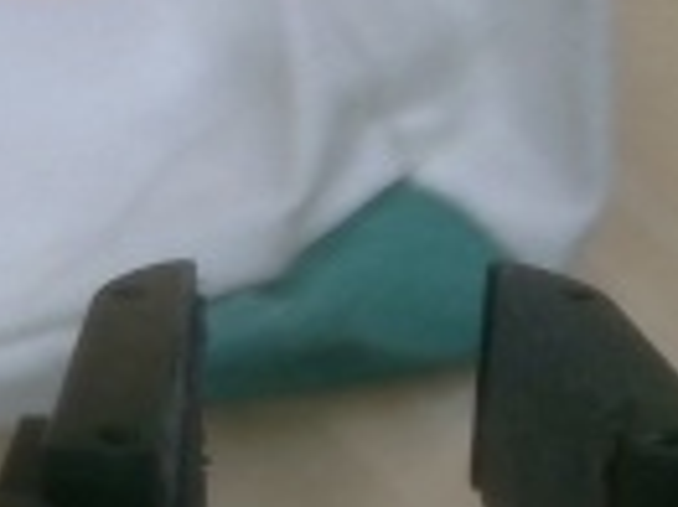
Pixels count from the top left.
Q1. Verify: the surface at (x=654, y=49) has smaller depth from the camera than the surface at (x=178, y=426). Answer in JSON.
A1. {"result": false}

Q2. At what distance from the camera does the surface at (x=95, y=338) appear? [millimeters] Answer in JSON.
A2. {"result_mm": 86}

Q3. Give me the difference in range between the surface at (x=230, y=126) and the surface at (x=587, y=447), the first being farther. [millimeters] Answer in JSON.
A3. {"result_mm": 82}

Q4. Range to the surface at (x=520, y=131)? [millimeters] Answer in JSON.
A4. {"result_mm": 162}

